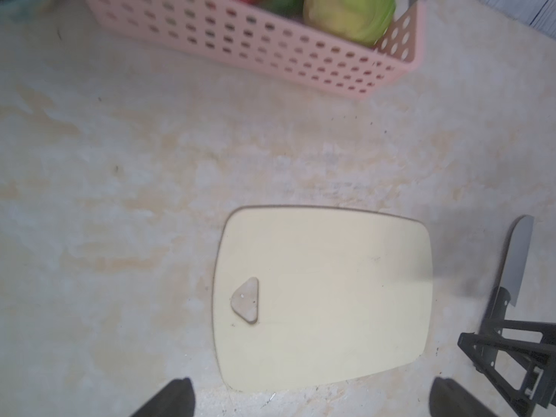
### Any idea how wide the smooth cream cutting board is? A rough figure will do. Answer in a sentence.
The breadth of the smooth cream cutting board is about 19 centimeters.

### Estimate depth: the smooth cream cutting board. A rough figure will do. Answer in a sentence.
The photo places the smooth cream cutting board at a depth of 31 centimeters.

